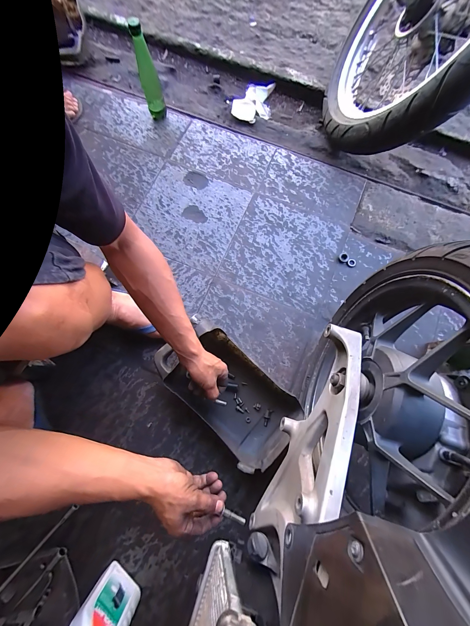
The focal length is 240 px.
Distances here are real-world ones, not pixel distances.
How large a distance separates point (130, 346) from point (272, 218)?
0.533 m

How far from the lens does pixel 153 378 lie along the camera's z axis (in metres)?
0.610

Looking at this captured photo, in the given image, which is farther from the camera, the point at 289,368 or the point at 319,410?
the point at 289,368

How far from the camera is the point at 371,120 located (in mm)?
625

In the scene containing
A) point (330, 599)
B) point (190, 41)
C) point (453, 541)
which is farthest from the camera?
point (190, 41)

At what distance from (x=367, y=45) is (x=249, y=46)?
419 millimetres

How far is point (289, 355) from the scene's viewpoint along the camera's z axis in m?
0.626

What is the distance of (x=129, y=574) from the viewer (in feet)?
1.700

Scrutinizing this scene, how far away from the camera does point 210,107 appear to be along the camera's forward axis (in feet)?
2.795

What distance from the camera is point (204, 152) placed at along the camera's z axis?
760 mm

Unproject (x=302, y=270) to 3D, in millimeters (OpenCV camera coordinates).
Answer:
(187, -118, 676)

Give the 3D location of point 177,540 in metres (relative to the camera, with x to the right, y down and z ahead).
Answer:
(-0.127, 0.504, 0.536)

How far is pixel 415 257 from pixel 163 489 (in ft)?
1.641

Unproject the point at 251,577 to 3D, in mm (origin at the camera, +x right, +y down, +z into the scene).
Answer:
(21, 343, 314)

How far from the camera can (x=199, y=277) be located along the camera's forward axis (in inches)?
26.41

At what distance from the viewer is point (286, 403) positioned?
58.2 centimetres

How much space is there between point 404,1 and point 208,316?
912mm

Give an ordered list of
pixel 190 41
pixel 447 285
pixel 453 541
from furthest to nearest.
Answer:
pixel 190 41
pixel 447 285
pixel 453 541

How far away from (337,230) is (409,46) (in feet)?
1.686

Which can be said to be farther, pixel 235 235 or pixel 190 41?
pixel 190 41

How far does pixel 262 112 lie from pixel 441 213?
680mm

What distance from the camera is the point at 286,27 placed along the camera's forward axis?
3.152 ft

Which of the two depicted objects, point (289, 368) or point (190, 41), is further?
point (190, 41)
